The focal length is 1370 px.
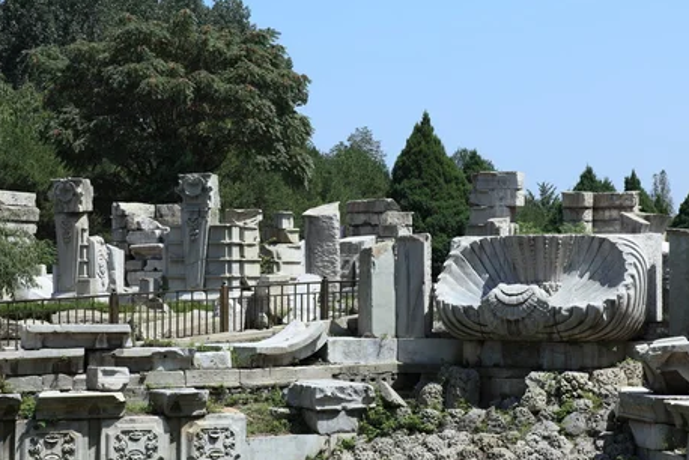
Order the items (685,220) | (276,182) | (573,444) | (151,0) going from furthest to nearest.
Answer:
(151,0)
(276,182)
(685,220)
(573,444)

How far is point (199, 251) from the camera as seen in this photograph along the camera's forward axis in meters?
22.9

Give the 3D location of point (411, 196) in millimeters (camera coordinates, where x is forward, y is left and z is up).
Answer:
(36378, -1777, 899)

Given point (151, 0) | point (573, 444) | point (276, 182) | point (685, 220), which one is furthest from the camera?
point (151, 0)

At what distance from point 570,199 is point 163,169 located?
1475 cm

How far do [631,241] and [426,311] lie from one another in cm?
246

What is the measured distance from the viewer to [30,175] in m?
36.8

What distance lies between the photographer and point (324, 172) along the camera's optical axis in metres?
47.4

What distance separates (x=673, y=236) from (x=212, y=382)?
16.4ft

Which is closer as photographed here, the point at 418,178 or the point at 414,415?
the point at 414,415

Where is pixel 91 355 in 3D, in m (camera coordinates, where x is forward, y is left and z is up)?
(13.96, 2.59, -1.28)

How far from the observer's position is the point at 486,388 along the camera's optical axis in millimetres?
14827

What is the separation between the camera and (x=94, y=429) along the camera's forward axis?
479 inches

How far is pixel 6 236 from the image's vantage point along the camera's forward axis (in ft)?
59.8

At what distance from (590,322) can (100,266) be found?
10.9 m

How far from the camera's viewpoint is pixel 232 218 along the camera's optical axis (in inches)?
941

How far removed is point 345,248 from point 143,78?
37.1ft

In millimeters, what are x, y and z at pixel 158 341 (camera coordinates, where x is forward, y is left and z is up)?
(15215, 2070, -1249)

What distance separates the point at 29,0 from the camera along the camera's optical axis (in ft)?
162

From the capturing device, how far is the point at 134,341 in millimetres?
15305

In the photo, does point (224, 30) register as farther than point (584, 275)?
Yes

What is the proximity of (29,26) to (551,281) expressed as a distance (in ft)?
123

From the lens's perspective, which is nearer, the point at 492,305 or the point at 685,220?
the point at 492,305
